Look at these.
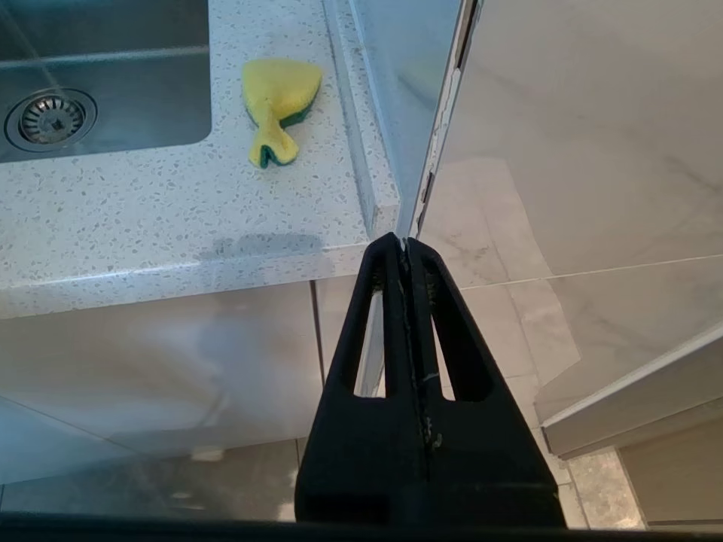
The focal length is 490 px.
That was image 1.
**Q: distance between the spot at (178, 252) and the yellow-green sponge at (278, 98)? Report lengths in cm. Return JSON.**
{"value_cm": 13.1}

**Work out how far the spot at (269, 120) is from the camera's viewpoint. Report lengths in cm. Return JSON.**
{"value_cm": 33.9}

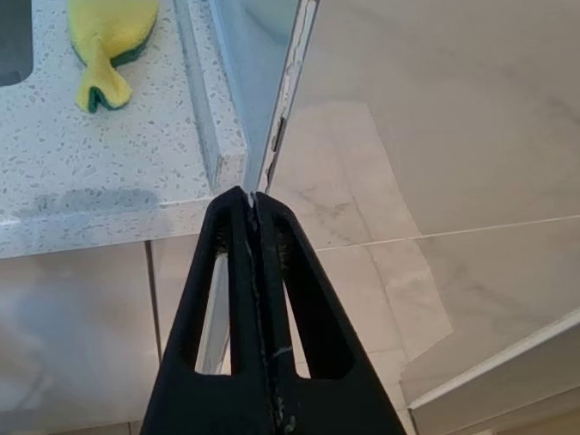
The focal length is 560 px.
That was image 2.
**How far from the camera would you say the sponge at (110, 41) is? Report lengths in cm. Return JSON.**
{"value_cm": 33.8}

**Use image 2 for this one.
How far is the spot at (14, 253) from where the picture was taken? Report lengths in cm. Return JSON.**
{"value_cm": 30.1}

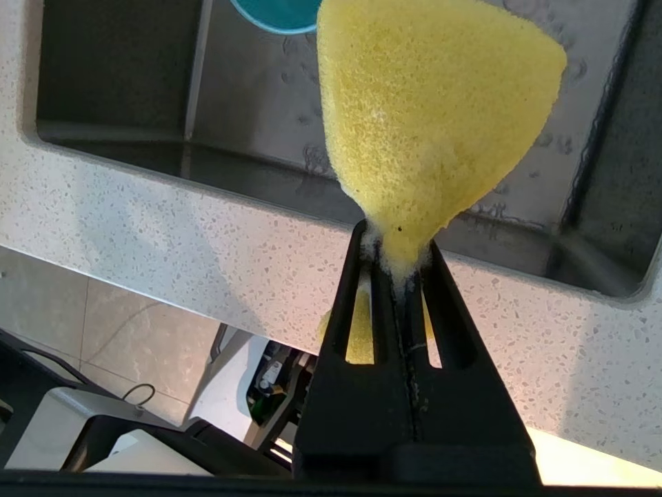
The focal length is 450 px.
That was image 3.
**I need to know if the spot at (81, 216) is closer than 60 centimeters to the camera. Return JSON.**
{"value": true}

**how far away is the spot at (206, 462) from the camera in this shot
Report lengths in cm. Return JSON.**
{"value_cm": 44.9}

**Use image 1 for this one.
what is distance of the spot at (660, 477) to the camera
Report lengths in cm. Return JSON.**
{"value_cm": 87.5}

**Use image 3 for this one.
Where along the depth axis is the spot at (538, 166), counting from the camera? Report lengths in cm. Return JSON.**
{"value_cm": 46.8}

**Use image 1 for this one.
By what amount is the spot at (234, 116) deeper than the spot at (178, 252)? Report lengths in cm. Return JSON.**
{"value_cm": 5.4}

